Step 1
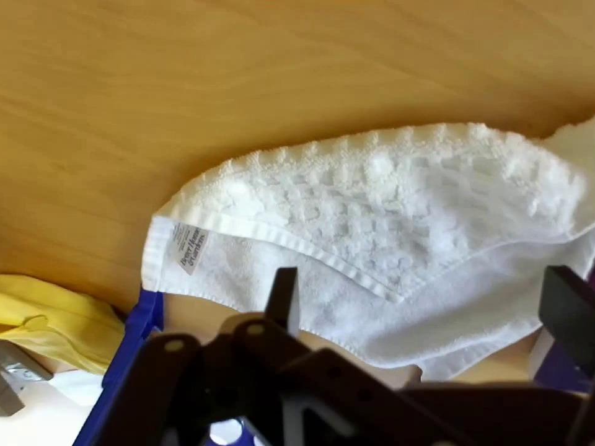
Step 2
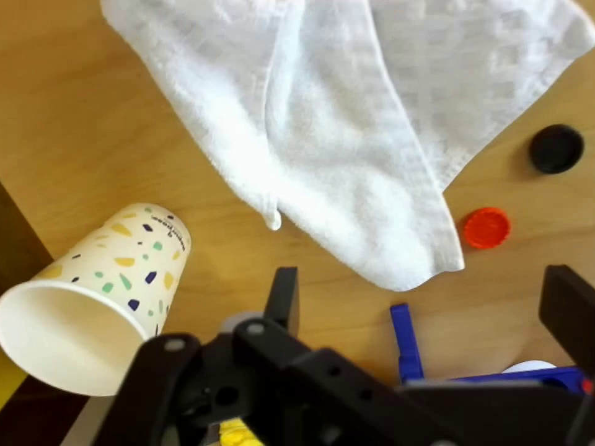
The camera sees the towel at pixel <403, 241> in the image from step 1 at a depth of 293 millimetres.
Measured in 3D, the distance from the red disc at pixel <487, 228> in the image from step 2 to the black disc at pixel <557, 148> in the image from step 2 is 72 millimetres.
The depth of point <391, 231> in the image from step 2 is 316 millimetres.
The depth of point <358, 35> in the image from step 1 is 234 millimetres.
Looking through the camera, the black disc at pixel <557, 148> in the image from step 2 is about 282 millimetres away.
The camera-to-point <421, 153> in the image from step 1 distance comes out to 238 millimetres.
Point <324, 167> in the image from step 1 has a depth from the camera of 260 millimetres.
